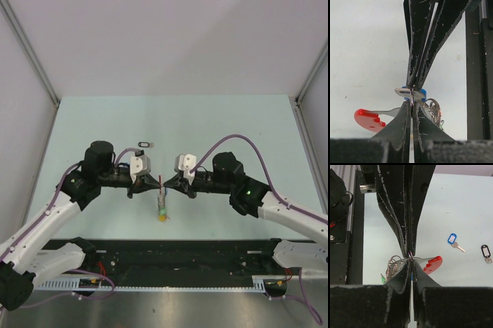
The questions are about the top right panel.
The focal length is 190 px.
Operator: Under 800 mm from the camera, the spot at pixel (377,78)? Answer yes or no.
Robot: Yes
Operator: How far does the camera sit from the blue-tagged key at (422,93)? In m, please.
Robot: 0.157
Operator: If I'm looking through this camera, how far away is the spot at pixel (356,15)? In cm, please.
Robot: 48.2
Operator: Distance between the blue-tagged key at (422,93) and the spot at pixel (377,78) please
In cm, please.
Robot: 26.9
